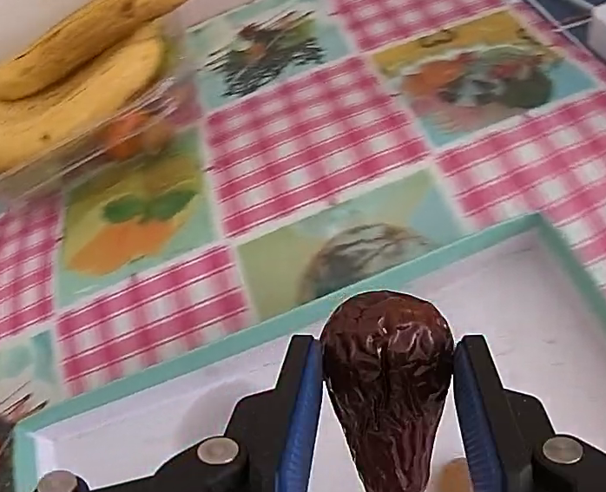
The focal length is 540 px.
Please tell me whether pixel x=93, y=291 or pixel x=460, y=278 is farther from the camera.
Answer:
pixel x=93, y=291
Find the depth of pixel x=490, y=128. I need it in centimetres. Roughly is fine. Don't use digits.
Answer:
twenty-seven centimetres
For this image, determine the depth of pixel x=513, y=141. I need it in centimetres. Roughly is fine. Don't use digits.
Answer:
twenty-six centimetres
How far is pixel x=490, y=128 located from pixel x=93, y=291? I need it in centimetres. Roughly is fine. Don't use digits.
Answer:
twenty-four centimetres
